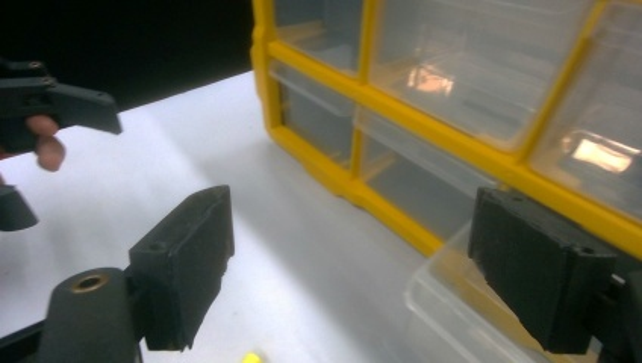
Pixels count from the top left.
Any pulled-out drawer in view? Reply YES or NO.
YES.
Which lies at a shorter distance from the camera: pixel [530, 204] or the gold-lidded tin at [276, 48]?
Not in frame.
